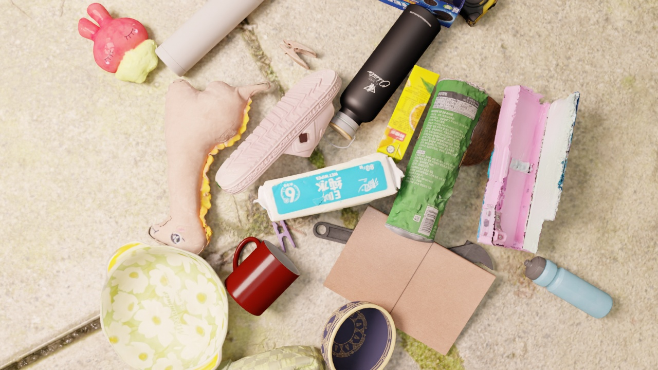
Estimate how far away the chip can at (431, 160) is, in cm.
65.1
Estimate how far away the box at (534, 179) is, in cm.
65.5
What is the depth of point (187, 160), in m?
0.665
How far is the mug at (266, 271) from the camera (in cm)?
69.2
